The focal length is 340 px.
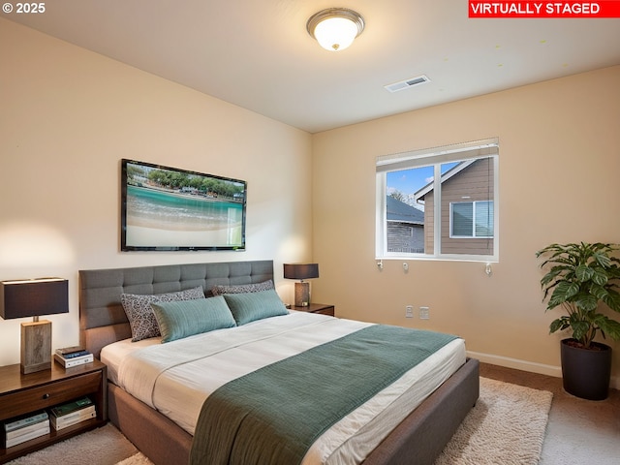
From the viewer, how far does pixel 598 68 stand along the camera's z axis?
3080mm

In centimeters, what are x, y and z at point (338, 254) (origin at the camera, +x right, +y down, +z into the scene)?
(40, 31, 479)

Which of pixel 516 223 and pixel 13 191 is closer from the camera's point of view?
pixel 13 191

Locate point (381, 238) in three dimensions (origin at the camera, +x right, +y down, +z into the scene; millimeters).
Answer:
(944, 83, 4535)

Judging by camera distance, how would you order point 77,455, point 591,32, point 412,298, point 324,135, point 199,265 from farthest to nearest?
point 324,135, point 412,298, point 199,265, point 591,32, point 77,455

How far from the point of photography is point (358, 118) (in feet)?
14.5

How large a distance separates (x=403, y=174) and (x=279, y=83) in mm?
1990

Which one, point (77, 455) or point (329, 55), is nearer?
point (77, 455)

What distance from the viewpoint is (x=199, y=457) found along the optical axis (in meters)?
1.63

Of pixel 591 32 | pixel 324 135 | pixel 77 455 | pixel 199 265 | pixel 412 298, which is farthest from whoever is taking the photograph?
pixel 324 135

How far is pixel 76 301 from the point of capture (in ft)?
8.95

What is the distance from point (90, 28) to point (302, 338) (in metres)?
2.82

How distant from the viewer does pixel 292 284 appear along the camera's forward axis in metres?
4.66

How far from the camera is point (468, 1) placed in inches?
87.7

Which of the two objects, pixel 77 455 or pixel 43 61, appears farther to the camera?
pixel 43 61

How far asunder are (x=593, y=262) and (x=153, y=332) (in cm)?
374

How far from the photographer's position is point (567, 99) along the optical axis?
3.24 metres

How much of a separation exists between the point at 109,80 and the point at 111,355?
7.41ft

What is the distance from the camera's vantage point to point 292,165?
4.75m

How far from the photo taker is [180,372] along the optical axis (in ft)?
6.67

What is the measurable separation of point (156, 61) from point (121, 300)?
2086 mm

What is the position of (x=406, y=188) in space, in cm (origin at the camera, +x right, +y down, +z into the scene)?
(126, -57, 446)

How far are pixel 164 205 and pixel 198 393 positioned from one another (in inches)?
78.9
